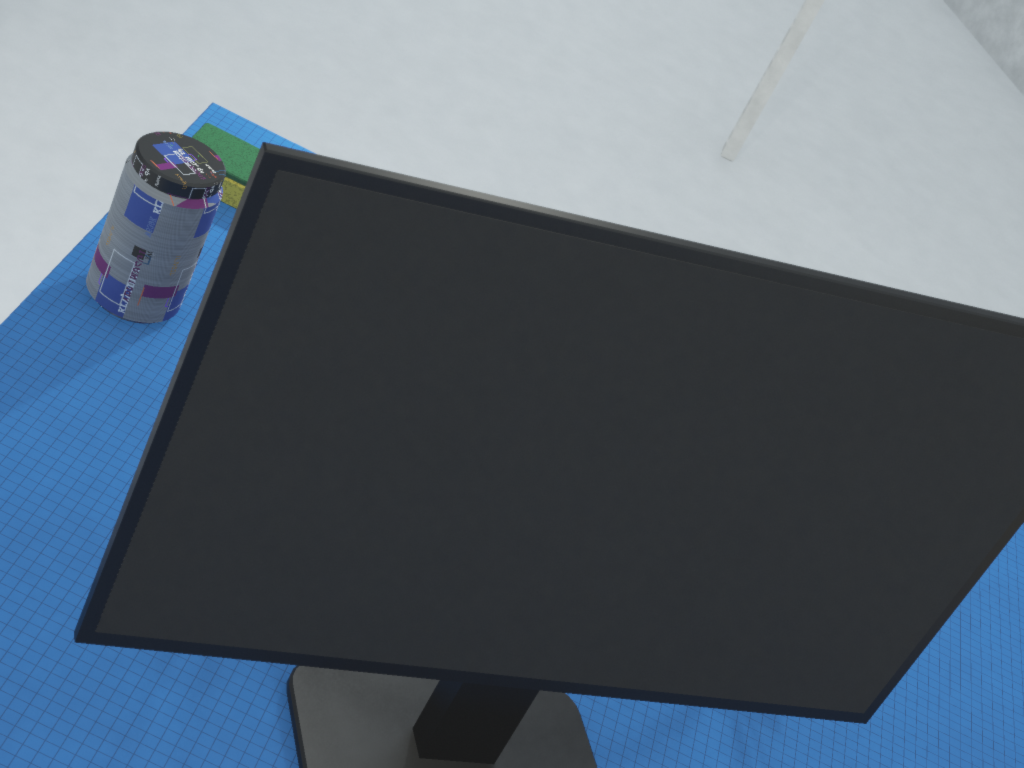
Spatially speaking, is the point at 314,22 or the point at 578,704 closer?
the point at 578,704

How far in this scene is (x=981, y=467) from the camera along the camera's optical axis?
3.568 feet

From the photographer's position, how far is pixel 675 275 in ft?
3.048

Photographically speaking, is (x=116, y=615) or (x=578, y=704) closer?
(x=116, y=615)

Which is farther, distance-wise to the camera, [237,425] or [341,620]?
[341,620]

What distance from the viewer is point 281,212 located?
2.779 ft

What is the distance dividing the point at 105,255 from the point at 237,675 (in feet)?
1.277

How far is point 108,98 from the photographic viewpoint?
3.177 m

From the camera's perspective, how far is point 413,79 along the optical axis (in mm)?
3723

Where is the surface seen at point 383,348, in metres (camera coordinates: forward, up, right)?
(0.917, 0.018, -0.066)

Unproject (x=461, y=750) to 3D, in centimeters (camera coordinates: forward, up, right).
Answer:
(117.4, -24.3, -3.3)

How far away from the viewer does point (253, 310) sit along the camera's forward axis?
2.893 ft

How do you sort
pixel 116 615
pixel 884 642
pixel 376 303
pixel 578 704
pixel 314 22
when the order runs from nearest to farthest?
1. pixel 376 303
2. pixel 116 615
3. pixel 884 642
4. pixel 578 704
5. pixel 314 22

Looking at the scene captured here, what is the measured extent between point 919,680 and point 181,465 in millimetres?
770

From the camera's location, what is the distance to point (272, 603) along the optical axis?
1025 millimetres

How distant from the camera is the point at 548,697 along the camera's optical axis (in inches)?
49.74

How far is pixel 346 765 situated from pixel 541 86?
9.715 ft

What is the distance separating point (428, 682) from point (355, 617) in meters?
0.194

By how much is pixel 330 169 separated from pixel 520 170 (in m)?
2.788

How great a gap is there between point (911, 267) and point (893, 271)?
7.7 cm

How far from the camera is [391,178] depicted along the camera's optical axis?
2.789 feet

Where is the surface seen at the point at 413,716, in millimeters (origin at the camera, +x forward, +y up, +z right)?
(1196, -224, -66)

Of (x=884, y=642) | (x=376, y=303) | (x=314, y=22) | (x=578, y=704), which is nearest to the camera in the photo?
(x=376, y=303)
